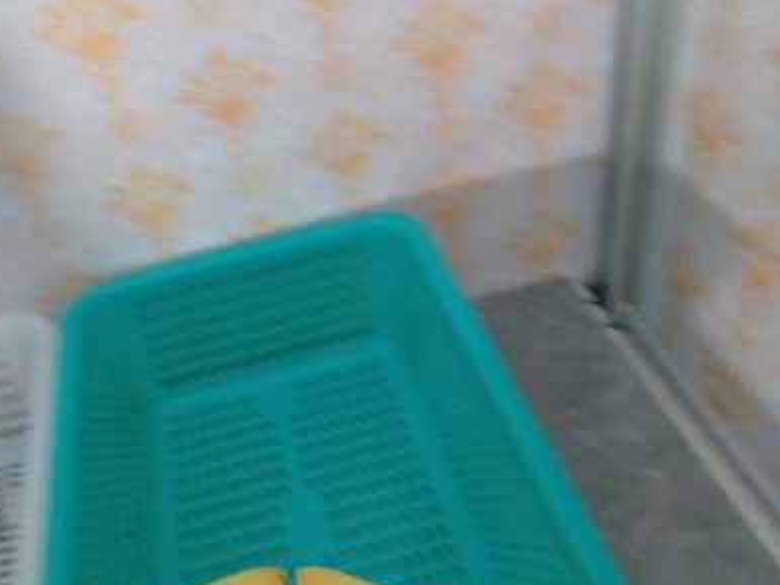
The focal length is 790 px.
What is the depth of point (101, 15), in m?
0.465
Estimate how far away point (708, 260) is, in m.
0.543
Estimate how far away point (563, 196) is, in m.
0.611
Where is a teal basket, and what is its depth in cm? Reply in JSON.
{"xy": [294, 399], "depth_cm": 58.9}
